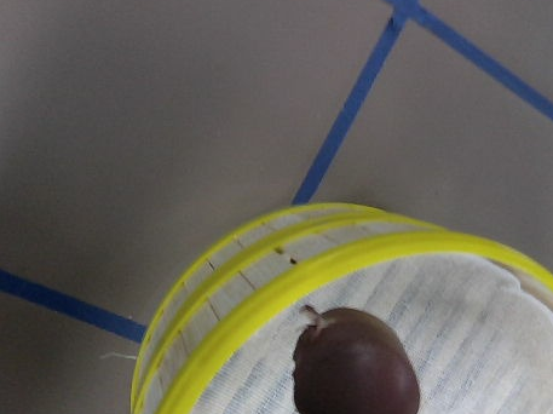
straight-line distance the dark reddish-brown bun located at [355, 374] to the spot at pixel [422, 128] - 246 mm
